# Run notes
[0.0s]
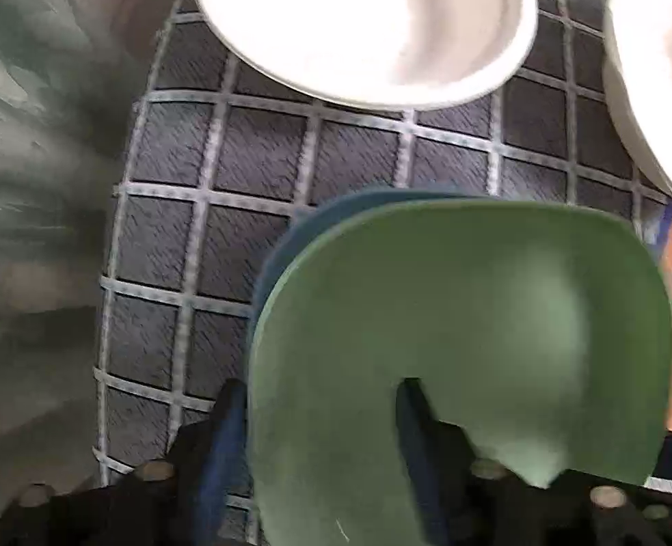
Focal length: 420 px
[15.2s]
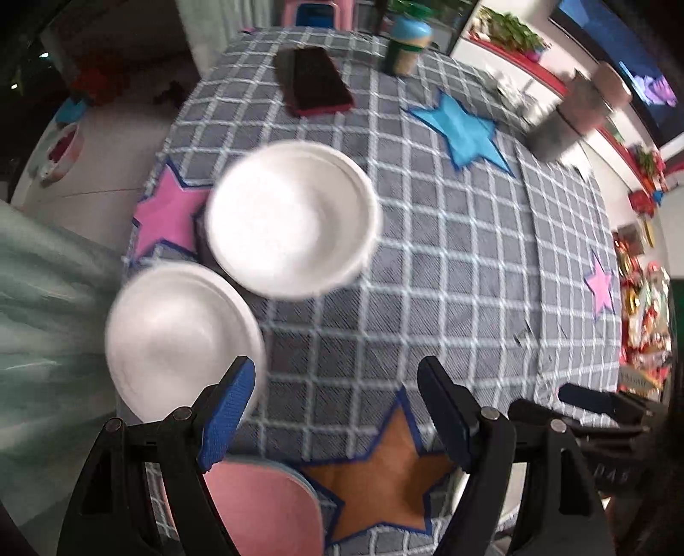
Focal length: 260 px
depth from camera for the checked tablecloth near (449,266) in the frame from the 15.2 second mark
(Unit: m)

Roughly 0.250m

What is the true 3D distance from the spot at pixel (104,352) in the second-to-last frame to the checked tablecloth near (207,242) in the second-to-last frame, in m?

Roughly 0.082m

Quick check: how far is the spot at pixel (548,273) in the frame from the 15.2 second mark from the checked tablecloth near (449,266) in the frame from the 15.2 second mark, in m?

Roughly 0.169m

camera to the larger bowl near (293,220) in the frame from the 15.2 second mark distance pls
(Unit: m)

Roughly 0.238m

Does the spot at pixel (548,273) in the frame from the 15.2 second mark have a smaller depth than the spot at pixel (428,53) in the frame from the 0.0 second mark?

No

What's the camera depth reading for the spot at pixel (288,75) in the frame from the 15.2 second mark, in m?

Roughly 0.277m

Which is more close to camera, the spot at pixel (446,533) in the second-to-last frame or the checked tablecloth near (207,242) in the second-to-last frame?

The spot at pixel (446,533) in the second-to-last frame

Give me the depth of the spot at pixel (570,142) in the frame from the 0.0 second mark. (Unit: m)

Roughly 0.183m

